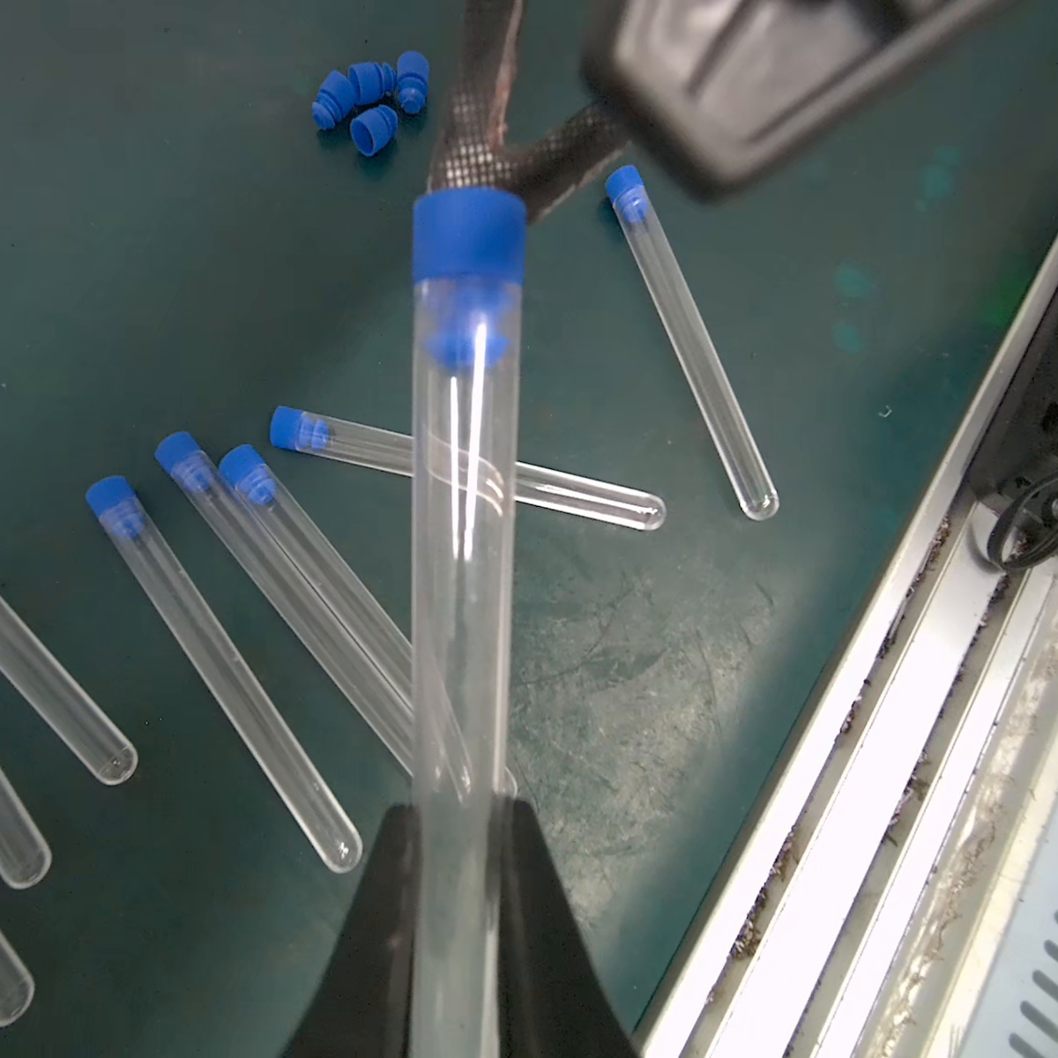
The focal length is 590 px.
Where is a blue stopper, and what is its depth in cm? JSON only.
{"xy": [243, 468], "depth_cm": 22.3}
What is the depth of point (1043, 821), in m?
0.216
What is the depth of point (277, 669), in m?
0.215
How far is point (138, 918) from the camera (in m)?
0.194
